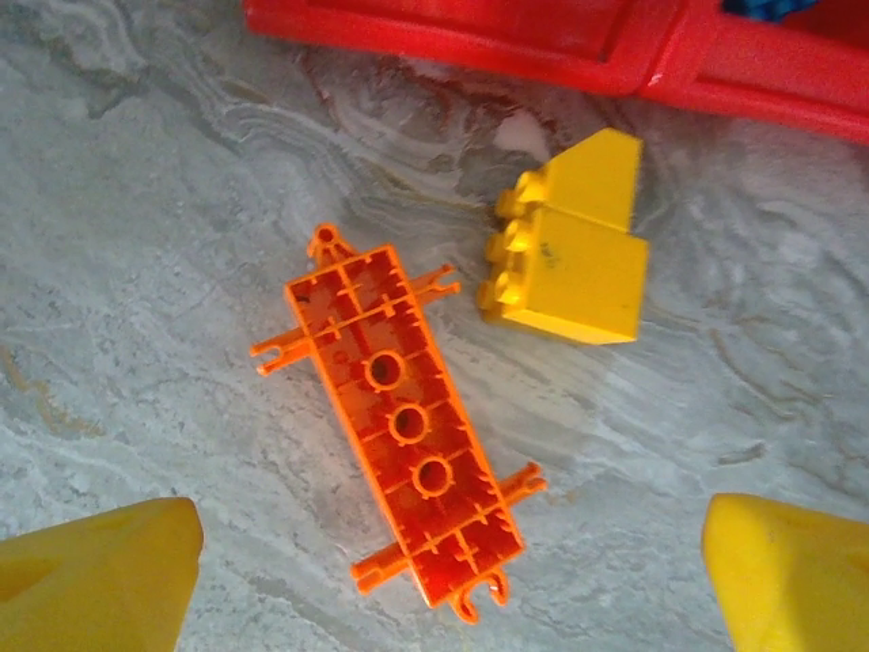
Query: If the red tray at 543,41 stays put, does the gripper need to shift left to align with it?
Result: nope
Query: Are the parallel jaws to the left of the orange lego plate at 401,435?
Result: nope
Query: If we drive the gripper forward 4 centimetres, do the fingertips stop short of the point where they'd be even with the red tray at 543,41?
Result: yep
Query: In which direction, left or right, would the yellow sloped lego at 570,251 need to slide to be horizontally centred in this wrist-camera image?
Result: left
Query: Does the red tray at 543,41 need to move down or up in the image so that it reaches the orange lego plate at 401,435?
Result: down
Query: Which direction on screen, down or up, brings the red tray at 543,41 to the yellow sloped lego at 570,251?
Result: down
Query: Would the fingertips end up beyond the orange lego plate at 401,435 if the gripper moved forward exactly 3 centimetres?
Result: nope
